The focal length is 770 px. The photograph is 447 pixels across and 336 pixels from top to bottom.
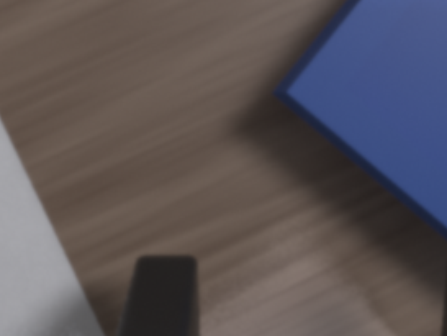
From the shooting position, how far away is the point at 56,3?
11.2cm

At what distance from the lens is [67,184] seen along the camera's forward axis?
115 mm

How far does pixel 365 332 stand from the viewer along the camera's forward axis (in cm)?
12.2

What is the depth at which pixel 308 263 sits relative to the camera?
0.12 meters

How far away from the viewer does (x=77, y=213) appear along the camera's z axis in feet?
0.38

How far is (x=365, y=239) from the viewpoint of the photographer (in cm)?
12.1
